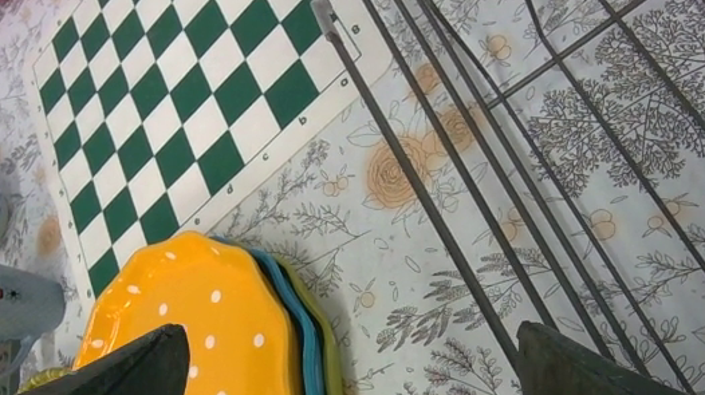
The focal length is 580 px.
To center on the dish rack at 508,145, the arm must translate right.
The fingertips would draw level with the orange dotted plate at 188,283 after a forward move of fourteen centimetres.
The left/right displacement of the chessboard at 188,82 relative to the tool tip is thirteen centimetres left.
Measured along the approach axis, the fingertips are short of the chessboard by thirty-two centimetres.
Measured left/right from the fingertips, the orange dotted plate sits ten centimetres left.
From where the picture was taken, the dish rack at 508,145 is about thirty centimetres away.
